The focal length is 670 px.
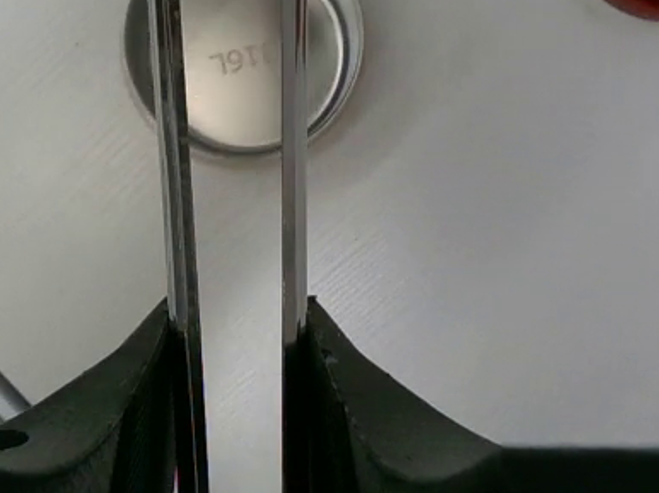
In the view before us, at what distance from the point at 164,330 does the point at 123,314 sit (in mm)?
257

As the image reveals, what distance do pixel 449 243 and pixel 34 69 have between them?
24.2cm

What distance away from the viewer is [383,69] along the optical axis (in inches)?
13.98

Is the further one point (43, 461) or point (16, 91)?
point (16, 91)

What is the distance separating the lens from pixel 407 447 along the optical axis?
75mm

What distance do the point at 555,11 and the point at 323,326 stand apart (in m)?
0.296

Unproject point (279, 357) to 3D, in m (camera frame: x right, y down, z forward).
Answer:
(-0.029, 0.061, 0.372)

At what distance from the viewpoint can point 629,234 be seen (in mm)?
380

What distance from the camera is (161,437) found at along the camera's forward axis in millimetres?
96

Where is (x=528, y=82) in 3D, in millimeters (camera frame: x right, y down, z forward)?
(104, -87, 363)

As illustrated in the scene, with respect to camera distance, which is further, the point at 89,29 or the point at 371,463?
the point at 89,29

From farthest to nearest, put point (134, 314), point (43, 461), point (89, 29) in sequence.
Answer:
point (134, 314), point (89, 29), point (43, 461)

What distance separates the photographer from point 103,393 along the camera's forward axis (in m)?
0.090

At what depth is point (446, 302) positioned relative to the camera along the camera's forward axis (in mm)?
376

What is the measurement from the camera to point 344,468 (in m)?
0.076

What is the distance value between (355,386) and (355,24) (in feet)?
0.893

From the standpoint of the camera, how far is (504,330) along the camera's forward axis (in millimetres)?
381

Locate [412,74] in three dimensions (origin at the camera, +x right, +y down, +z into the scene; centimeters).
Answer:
(4.3, -9.1, 35.7)

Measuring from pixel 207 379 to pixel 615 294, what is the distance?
0.229 m

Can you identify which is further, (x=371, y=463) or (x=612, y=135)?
(x=612, y=135)

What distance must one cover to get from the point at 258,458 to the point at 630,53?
29.7cm

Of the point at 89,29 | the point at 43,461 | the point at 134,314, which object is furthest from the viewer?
the point at 134,314

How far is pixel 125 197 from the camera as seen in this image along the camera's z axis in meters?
0.352
